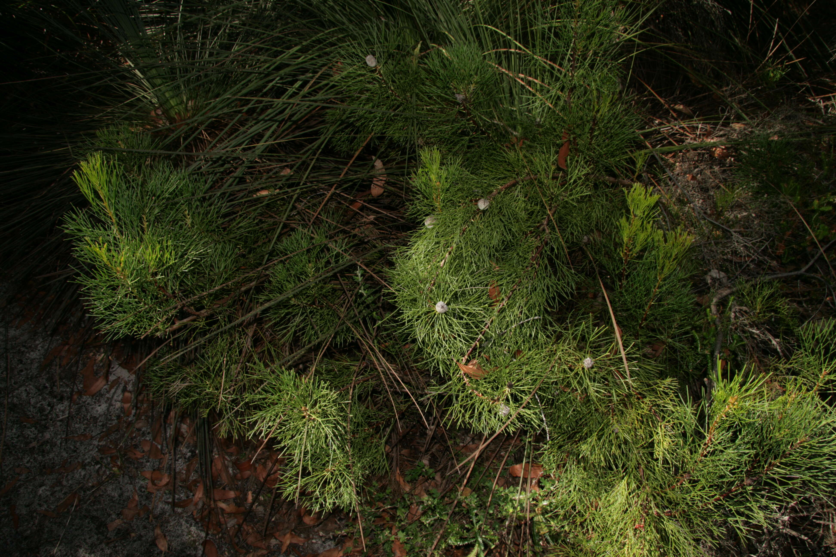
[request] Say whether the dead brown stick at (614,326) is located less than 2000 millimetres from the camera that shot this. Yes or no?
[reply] yes
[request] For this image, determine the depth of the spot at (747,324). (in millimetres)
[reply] around 1173 millimetres
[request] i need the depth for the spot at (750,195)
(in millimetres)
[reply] around 1355 millimetres
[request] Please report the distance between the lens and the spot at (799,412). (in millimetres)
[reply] around 850 millimetres
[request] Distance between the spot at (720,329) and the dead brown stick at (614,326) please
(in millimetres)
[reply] around 320 millimetres
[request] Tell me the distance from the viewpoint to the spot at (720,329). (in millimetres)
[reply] around 1147 millimetres
